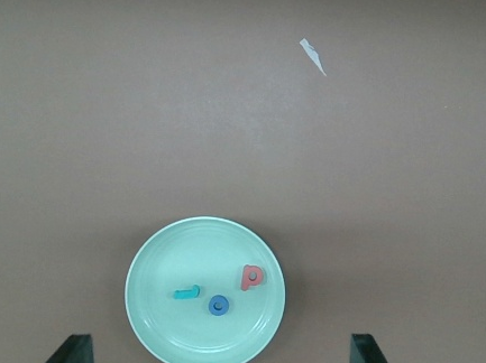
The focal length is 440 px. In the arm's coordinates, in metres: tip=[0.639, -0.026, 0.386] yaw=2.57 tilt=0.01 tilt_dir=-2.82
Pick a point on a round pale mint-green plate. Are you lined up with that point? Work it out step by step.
Round pale mint-green plate: at (203, 252)
Spot straight below the gripper: (240, 204)
Offset right in the picture ≈ -0.048 m
Offset up in the picture ≈ -0.060 m
Picture right, in the arm's axes = (cos(yaw), sin(yaw)) = (cos(2.57), sin(2.57)) = (-0.841, 0.541)
Picture up, in the arm's axes = (-sin(yaw), cos(yaw)) = (-0.541, -0.841)
Move = offset right * picture right + offset up * picture up = -0.048 * (-0.841, 0.541) + (-0.060) * (-0.541, -0.841) = (0.073, 0.024) m
Goal = tip + move = (0.639, -0.026) + (0.073, 0.024) = (0.712, -0.002) m
Distance to move = sqrt(0.073^2 + 0.024^2) = 0.077 m
Lined up (within 0.02 m)? 0.077 >= 0.02, so no
